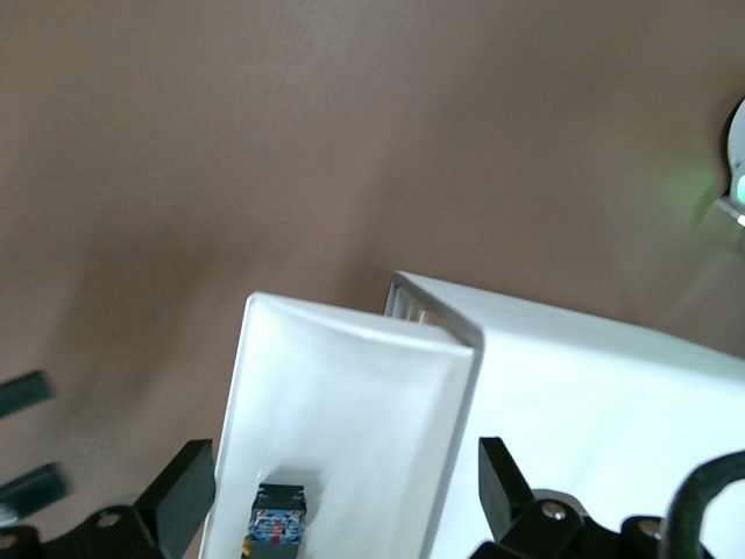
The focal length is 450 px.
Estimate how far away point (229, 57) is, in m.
0.458
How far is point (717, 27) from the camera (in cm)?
52.9
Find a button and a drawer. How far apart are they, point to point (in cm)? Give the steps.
Button: at (278, 519), depth ≈ 29.5 cm
Drawer: at (349, 384), depth ≈ 31.4 cm
Gap in the image plane ≈ 9.7 cm
Depth gap = 31.4 − 29.5 = 1.9 cm
Straight-line distance = √(gap in the image plane² + depth gap²) = √(9.7² + 1.9²) = 9.9 cm
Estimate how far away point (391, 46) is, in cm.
47.9
